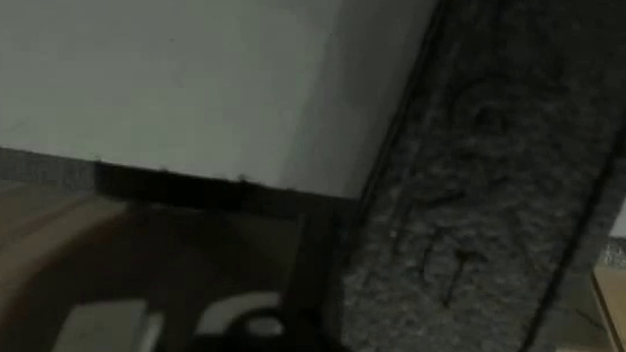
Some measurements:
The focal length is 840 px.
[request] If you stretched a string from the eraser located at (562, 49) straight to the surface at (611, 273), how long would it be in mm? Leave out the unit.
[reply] 958
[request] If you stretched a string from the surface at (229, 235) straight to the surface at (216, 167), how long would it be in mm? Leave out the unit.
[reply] 894
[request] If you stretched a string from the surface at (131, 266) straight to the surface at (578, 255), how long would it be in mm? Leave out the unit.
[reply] 831
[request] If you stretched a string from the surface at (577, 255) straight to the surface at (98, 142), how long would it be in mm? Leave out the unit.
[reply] 120
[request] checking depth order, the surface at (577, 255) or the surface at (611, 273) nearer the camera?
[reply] surface at (577, 255)
